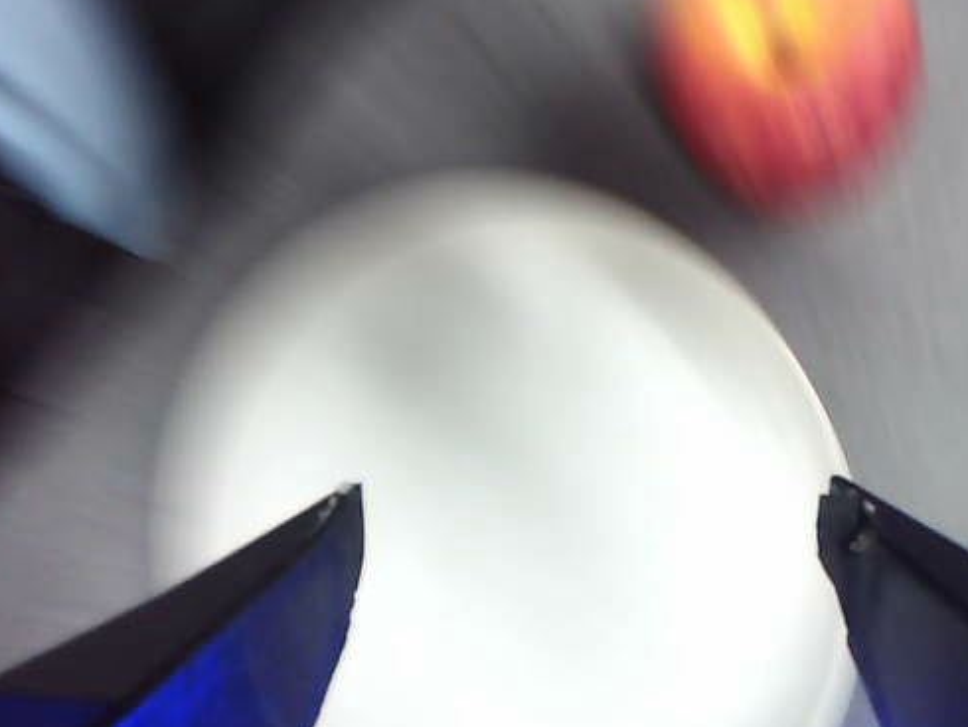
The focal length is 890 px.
Query: From the wrist camera's view, which side of the apple @ (x=789, y=30) faces toward the gripper: right or left?
Result: Left.
Query: Relative to the apple @ (x=789, y=30), is steering to the left a move away from or toward it?
Result: Away from.
